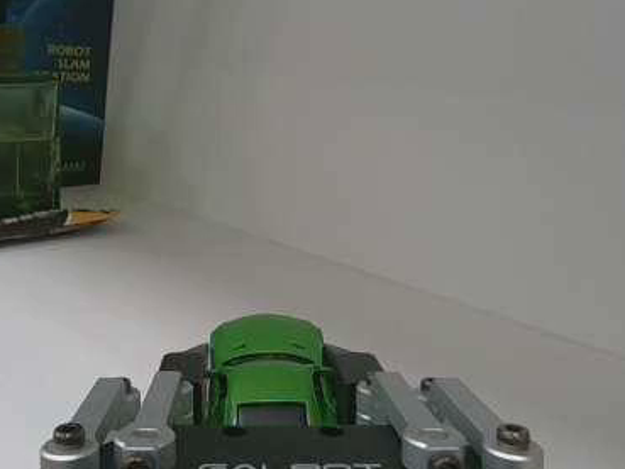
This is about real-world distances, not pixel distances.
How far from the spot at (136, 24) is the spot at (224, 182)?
They're about 137 millimeters apart.
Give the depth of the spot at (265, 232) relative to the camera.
Around 405 millimeters.
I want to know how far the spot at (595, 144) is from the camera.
Close to 283 millimeters.
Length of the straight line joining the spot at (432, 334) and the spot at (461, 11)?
~146 millimeters
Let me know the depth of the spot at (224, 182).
Maybe 421 millimeters.
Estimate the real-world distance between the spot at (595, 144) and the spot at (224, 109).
Roughly 217 millimeters.
